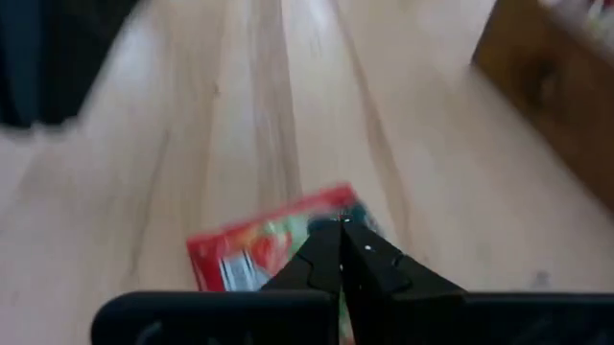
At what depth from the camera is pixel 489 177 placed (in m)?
0.147

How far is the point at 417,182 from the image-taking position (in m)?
0.146

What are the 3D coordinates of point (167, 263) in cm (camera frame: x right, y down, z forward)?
(-5.8, 3.6, 12.8)

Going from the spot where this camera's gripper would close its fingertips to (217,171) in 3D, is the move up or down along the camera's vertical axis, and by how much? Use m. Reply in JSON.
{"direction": "up", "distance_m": 0.020}

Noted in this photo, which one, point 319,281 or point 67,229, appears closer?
point 319,281

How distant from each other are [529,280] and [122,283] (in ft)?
0.521

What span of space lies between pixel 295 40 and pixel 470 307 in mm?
217

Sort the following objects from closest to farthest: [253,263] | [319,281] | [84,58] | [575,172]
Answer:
1. [319,281]
2. [84,58]
3. [253,263]
4. [575,172]

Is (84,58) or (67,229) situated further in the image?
(67,229)

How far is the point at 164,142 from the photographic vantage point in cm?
16.8

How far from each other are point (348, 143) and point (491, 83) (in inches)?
3.90

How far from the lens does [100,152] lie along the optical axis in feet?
0.541

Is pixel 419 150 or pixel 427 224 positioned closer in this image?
pixel 427 224

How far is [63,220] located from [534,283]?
20.0 centimetres

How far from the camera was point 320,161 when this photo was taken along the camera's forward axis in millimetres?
156

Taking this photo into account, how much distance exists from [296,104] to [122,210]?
0.105 meters

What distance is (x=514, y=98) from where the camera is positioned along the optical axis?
6.73 inches

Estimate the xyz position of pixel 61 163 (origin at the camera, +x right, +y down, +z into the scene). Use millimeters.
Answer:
(-129, -6, 162)

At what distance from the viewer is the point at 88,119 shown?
18.1 centimetres

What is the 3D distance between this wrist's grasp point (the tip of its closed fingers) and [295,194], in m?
0.041

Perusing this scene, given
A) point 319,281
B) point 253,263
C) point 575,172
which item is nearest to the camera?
point 319,281

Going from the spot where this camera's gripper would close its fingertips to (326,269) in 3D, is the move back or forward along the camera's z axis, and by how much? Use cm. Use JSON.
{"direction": "back", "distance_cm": 4.2}

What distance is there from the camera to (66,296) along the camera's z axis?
0.121 meters

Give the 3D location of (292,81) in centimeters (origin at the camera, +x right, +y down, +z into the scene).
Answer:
(-1.0, -5.7, 19.3)

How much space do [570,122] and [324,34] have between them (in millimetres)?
156

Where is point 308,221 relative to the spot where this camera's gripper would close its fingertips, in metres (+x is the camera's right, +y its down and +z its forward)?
(-0.011, 0.002, 0.024)

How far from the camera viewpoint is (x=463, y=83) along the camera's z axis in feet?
0.614
